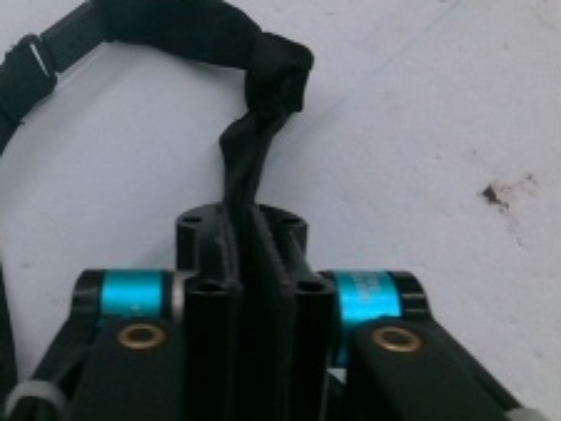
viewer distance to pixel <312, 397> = 3.1 in
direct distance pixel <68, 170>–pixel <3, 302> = 1.3 in
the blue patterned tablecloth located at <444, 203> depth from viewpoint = no blue patterned tablecloth in this image
